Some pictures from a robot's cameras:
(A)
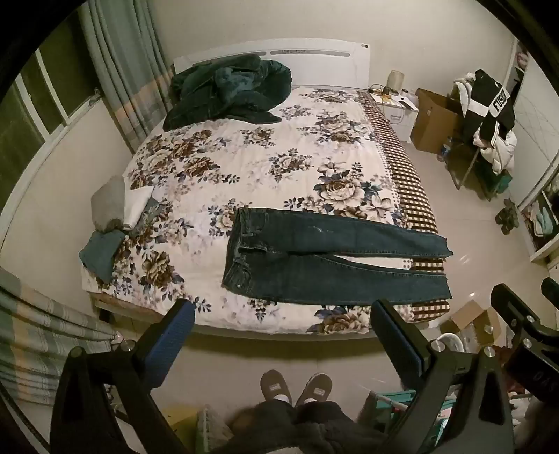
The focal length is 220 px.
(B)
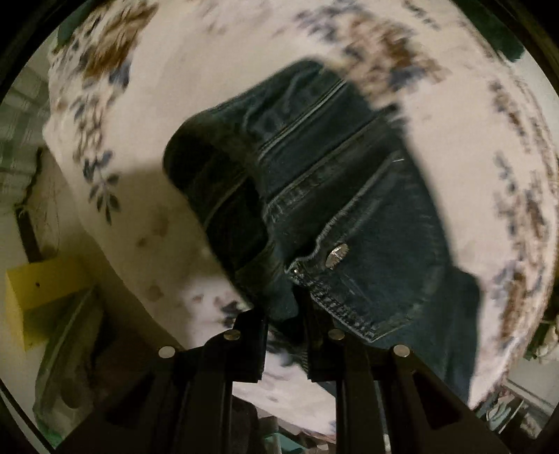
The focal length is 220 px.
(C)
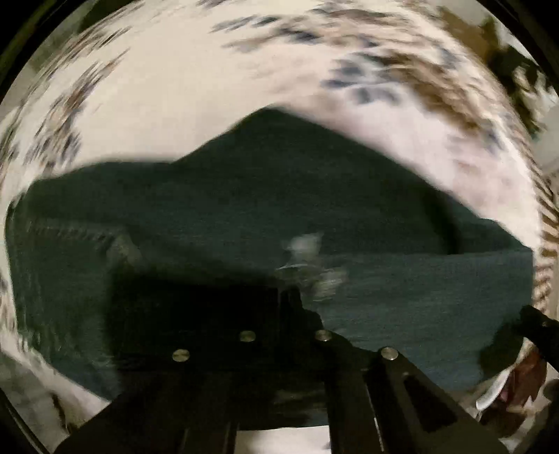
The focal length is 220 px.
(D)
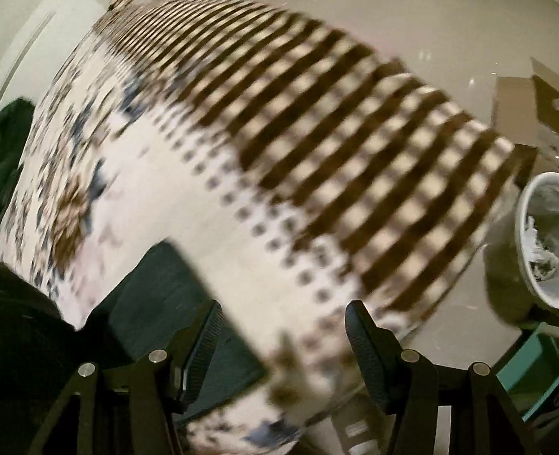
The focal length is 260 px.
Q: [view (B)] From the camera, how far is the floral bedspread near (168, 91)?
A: Looks like 14.3 centimeters.
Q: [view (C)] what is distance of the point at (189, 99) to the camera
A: It's roughly 11.9 centimeters from the lens.
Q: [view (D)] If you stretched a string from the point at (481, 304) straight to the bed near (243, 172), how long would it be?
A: Estimated: 41.3 centimeters.
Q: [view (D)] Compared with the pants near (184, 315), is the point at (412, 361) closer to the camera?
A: yes
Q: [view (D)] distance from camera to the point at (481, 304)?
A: I'd estimate 30.9 centimeters.
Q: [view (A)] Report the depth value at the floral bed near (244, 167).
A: Close to 94.8 centimeters.
